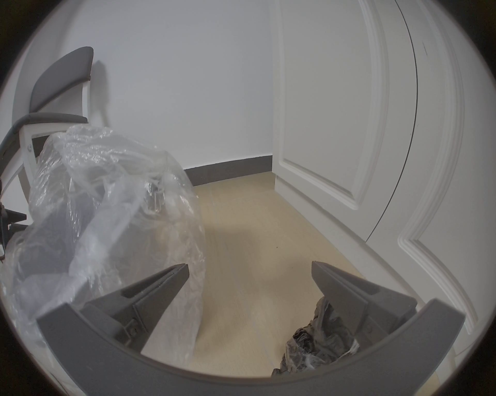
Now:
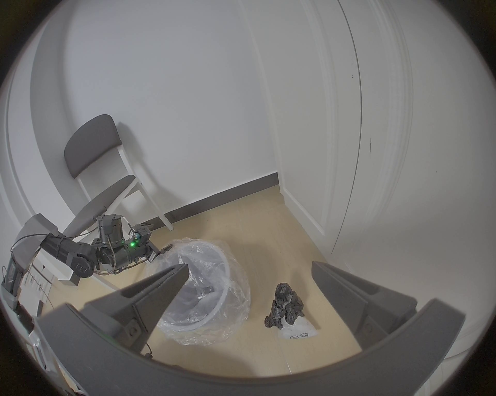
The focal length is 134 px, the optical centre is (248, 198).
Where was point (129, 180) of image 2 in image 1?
[78, 119]
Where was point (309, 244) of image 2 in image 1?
[317, 236]
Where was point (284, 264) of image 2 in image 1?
[286, 266]
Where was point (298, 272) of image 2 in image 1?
[311, 278]
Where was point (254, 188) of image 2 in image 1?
[235, 171]
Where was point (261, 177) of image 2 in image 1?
[246, 158]
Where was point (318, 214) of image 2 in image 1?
[348, 174]
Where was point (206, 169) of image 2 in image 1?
[178, 133]
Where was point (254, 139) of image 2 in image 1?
[245, 108]
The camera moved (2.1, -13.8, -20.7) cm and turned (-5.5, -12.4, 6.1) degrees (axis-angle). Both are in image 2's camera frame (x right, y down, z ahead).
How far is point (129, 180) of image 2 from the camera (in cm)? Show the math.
Match in image 1: (78, 119)
Lens distortion: too large to triangulate
Estimated depth ≈ 48.5 cm
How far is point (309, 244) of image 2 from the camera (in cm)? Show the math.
Match in image 1: (317, 236)
Lens distortion: too large to triangulate
Estimated depth ≈ 50.7 cm
